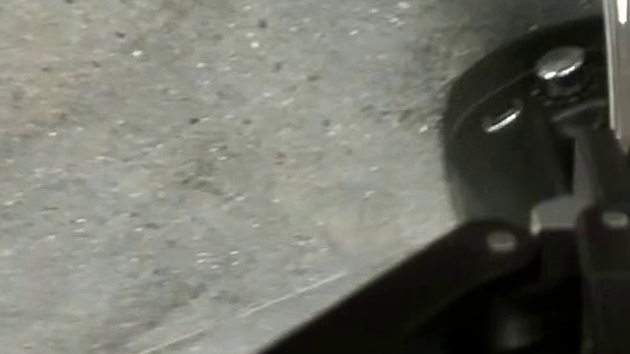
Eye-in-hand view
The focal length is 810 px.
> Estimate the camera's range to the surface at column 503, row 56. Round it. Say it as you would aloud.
forty-three centimetres
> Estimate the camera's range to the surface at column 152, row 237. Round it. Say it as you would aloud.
fifty-four centimetres
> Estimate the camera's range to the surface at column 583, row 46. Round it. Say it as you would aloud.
thirty-nine centimetres
